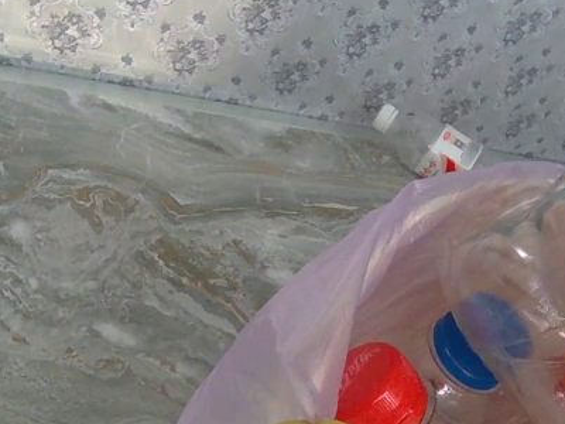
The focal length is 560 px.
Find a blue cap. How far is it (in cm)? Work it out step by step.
Position in the image: (459, 362)
Opposite edges: (435, 325), (480, 390)
Size in pixels = √((480 − 435)² + (390 − 325)²) = 79 px
True size ≈ 2.3 cm
Distance from the camera = focal length × true size ÷ size in pixels = 560 × 2.3 ÷ 79 = 16.3 cm
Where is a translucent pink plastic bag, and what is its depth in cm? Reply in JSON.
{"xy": [346, 303], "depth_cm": 11.1}
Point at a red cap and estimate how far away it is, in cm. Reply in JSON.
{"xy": [382, 390], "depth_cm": 15.3}
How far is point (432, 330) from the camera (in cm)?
17.0
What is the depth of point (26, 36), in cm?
51.2
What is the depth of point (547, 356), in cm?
15.2
